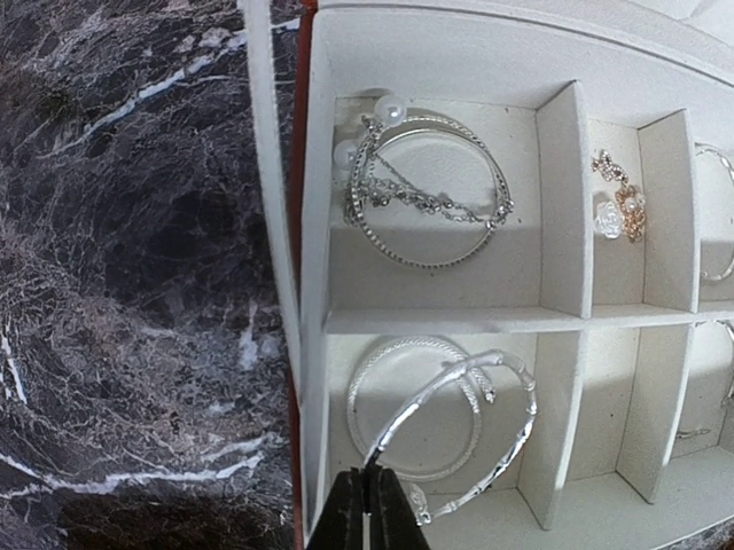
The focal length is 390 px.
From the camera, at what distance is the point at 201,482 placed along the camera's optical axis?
156 millimetres

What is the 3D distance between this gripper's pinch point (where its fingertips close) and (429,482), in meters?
0.070

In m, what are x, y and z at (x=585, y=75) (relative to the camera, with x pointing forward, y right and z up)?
(0.104, 0.076, 0.067)

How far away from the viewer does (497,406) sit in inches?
5.76

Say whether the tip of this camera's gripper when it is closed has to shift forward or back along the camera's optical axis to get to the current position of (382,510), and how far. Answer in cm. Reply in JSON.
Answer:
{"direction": "back", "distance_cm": 2.2}

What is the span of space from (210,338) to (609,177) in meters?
0.177

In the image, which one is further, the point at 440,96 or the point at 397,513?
the point at 440,96

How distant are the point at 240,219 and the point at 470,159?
91 millimetres

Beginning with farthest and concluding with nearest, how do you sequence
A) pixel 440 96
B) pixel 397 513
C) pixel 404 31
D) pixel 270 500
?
pixel 270 500, pixel 440 96, pixel 404 31, pixel 397 513

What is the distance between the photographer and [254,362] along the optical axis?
0.152 metres

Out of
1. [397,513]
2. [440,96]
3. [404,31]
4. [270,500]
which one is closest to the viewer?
[397,513]

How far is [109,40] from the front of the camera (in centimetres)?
14.5

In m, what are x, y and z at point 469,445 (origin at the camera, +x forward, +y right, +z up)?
(0.147, 0.046, -0.069)

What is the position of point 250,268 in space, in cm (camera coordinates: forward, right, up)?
(15.0, -4.1, 0.3)

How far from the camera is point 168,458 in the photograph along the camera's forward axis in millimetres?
155

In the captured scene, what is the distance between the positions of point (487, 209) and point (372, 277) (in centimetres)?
5.0

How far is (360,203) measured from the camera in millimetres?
139

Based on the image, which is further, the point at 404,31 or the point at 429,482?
the point at 429,482

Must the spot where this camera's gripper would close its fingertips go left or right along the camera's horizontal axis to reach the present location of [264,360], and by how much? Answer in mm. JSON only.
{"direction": "left", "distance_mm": 39}

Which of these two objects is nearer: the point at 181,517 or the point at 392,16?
the point at 392,16

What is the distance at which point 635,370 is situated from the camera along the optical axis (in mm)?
141

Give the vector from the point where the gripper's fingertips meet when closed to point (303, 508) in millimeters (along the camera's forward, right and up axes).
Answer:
(-3, -16, -6)

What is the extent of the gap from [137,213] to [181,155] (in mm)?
32

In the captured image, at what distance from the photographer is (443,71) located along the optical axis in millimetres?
115

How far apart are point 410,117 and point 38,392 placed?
0.743ft

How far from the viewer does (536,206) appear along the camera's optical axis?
0.454ft

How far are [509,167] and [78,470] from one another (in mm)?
256
